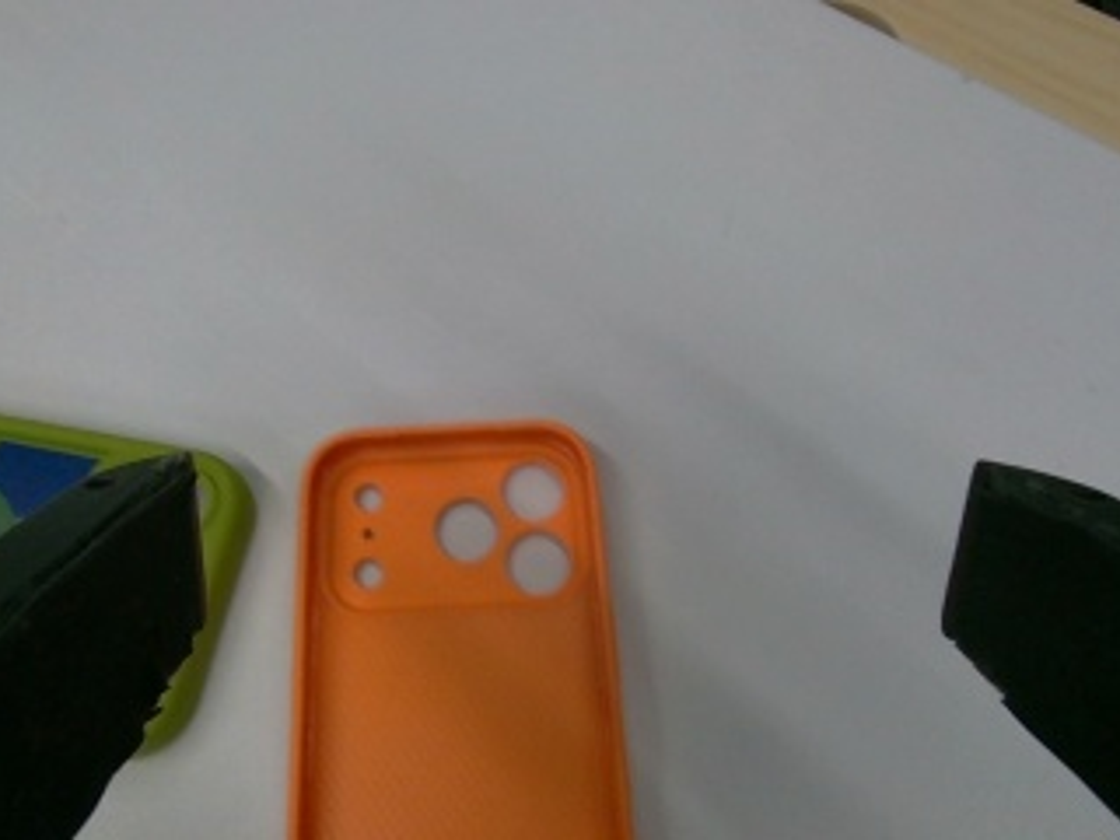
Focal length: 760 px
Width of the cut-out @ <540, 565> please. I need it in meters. 0.016
